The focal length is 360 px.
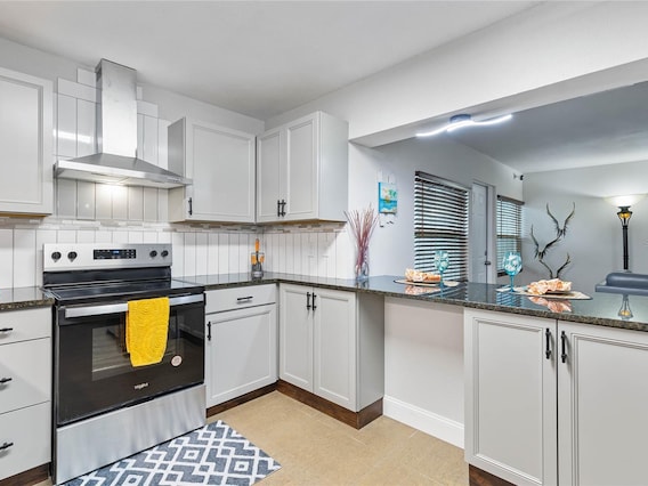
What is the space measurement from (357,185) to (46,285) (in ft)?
7.40

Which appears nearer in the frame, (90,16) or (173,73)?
(90,16)

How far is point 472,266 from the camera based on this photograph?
16.0ft

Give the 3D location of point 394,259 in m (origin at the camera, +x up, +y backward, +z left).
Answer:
(-0.15, -3.28, -0.64)

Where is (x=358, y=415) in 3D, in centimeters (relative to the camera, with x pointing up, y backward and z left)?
(-115, -241, -23)

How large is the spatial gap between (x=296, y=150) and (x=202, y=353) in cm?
166

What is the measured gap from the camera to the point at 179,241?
3000 millimetres

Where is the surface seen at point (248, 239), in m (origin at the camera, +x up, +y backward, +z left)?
(0.04, -3.52, 0.74)

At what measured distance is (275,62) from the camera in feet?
8.21

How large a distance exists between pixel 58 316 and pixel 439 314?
2.16m

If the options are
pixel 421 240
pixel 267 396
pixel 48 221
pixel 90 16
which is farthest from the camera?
pixel 421 240

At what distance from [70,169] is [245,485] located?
2.00 m

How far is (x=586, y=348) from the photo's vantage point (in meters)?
1.47

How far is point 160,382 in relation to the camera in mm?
2181

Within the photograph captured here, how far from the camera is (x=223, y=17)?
2.00 m

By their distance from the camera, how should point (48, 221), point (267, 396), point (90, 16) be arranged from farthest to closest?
point (267, 396) > point (48, 221) > point (90, 16)

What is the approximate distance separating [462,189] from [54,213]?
4.19 meters

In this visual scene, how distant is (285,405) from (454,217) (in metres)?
2.93

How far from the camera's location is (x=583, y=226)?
5.98 metres

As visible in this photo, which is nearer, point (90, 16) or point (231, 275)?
point (90, 16)

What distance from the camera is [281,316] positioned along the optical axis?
2.91 meters

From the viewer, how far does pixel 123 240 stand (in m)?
2.69

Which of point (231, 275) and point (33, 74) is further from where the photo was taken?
point (231, 275)
